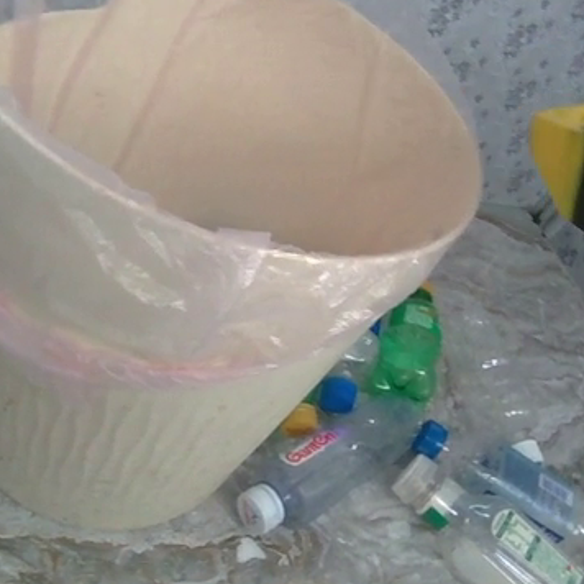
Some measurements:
Operator: If this photo were flipped left-to-right, on which side would the bin @ (196,171) appear, left or right? Answer in JSON.
Robot: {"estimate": "right"}
Operator: Moving from the green-white label @ (517,535) to the white cap @ (261,511), does the horizontal pixel coordinate increase? Answer in JSON.
Robot: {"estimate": "no"}
Operator: To drag the green-white label @ (517,535) away from the white cap @ (261,511), should I pull it rightward in the picture? Answer in JSON.
Robot: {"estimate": "yes"}
